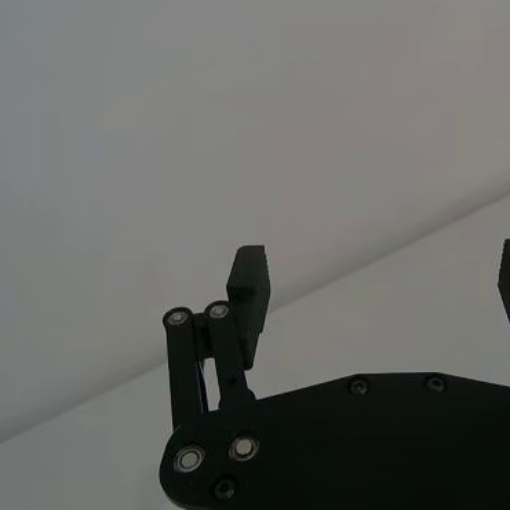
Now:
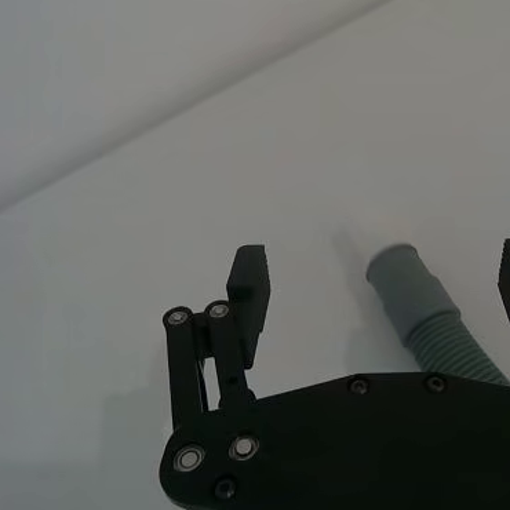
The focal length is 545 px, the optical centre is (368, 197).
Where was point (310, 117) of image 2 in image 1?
[395, 320]
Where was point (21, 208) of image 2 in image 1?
[125, 391]
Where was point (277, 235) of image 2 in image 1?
hidden
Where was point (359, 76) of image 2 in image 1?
[442, 282]
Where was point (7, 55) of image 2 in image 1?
[142, 255]
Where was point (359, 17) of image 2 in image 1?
[444, 227]
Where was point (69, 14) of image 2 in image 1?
[197, 222]
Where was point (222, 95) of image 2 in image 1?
[315, 295]
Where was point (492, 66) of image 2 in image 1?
out of view
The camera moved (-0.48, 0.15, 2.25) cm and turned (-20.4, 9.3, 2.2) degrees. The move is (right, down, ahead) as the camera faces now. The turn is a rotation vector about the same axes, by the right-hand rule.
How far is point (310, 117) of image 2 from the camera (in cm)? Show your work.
In image 1: (395, 320)
Lens distortion: small
Without the rotation = (395, 320) rotated by (20.4, -9.3, -2.2) degrees = (307, 124)
Disparity in y = 124 − 117 = 7 px, too small to triangulate
Depth ≈ 35.0 cm
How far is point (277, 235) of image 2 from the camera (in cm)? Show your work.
In image 1: hidden, so can't triangulate
Depth ≈ 29.3 cm
